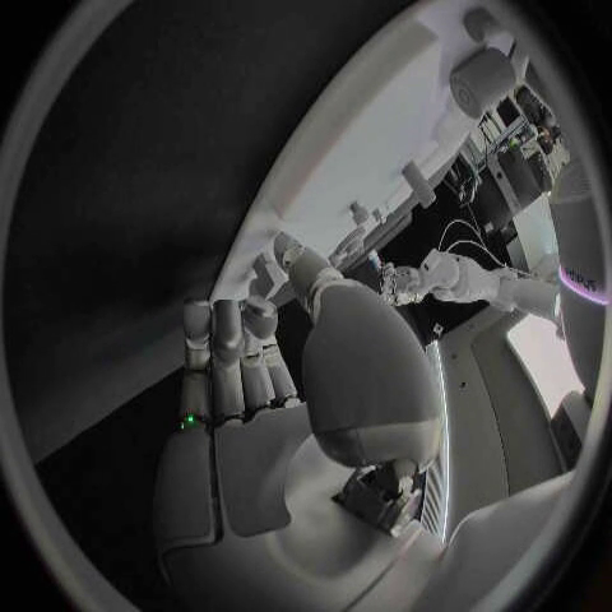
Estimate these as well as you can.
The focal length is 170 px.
the spot at [290, 140] vs the spot at [239, 221] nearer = spot at [290, 140]
the spot at [254, 186] depth from viewpoint (m) = 0.085
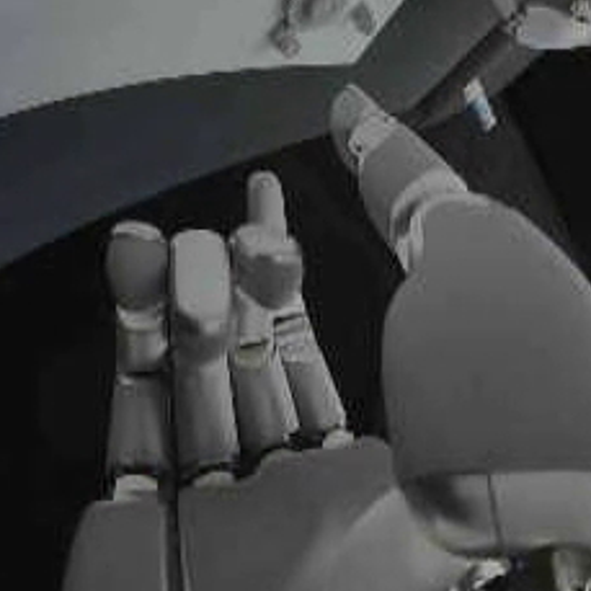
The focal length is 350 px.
the spot at [153, 50] vs the spot at [303, 58] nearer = spot at [153, 50]
the spot at [476, 11] depth from viewpoint (m) = 0.441
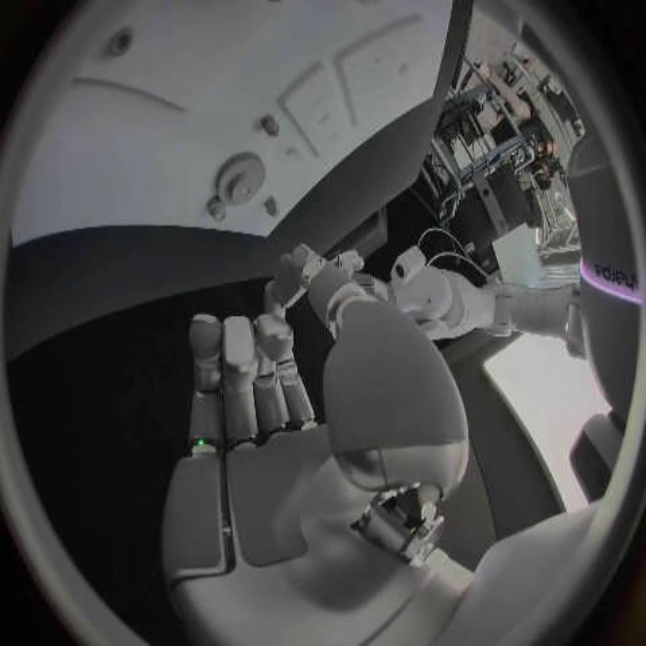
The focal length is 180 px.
the spot at [358, 167] vs the spot at [310, 135] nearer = spot at [310, 135]
the spot at [224, 163] depth from viewpoint (m) = 0.144
